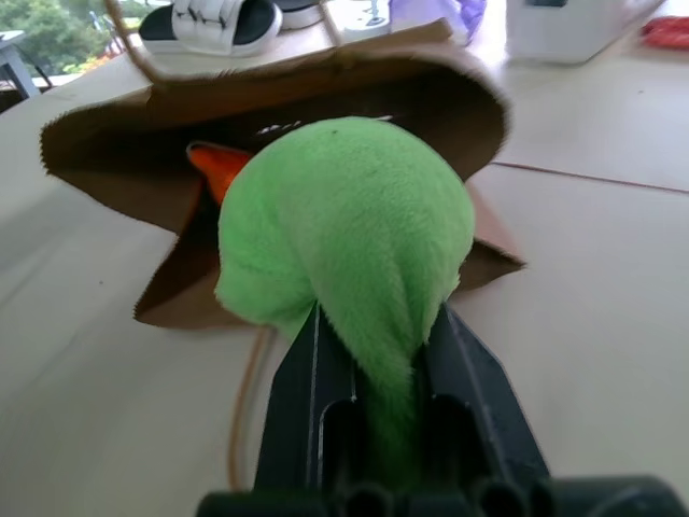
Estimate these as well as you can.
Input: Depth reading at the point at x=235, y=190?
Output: It's 10.5 cm away.
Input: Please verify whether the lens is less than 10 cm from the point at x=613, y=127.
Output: No
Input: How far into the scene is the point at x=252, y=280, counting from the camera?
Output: 10.5 cm.
